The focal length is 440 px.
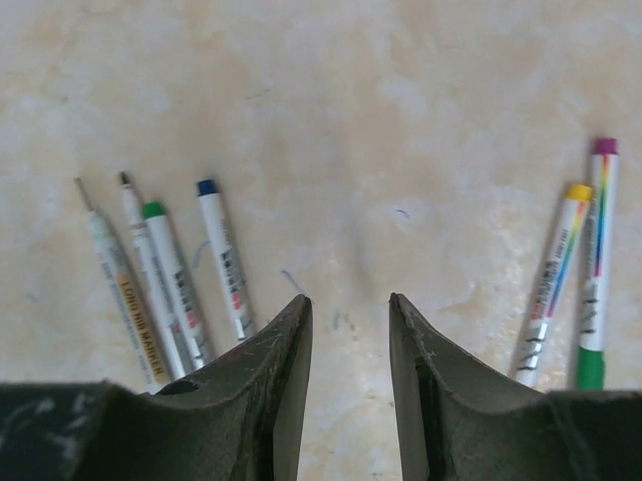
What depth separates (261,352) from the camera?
0.09m

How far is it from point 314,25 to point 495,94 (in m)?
0.09

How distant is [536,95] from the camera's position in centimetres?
19.7

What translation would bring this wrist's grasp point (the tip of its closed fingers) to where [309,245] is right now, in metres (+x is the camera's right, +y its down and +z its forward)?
(-0.016, -0.019, 0.076)

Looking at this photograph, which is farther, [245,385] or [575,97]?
[575,97]

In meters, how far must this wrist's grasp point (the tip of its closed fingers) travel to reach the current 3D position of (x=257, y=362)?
0.07

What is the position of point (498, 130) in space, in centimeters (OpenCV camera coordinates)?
(8.6, -5.3, 20.2)

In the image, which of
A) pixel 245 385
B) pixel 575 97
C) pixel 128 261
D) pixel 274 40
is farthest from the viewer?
pixel 128 261

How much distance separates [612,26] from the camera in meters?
0.19

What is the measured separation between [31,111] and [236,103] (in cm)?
11.3

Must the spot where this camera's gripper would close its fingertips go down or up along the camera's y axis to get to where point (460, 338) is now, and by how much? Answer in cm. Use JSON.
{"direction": "down", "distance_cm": 2.8}

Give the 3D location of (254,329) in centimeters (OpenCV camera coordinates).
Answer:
(-3.5, 4.7, 23.4)

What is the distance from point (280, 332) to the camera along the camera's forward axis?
0.350ft

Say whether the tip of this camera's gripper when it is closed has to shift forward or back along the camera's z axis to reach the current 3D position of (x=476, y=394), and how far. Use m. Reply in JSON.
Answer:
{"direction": "back", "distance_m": 0.081}

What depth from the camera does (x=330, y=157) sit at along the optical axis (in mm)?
218

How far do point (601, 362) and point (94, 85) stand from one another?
0.957ft

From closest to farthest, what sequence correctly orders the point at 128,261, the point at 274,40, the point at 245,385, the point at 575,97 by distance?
1. the point at 245,385
2. the point at 575,97
3. the point at 274,40
4. the point at 128,261

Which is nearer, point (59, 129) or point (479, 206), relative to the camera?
point (479, 206)

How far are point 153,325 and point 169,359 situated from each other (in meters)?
0.02

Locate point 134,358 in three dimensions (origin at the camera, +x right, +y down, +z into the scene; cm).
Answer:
(-10.2, 6.5, 24.9)

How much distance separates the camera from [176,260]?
23.1 centimetres

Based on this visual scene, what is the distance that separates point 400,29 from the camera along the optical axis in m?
0.21

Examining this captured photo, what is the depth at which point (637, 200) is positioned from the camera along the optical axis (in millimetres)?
193

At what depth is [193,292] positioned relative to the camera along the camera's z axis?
23.8 cm

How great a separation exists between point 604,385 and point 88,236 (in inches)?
11.07

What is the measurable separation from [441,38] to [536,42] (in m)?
0.04
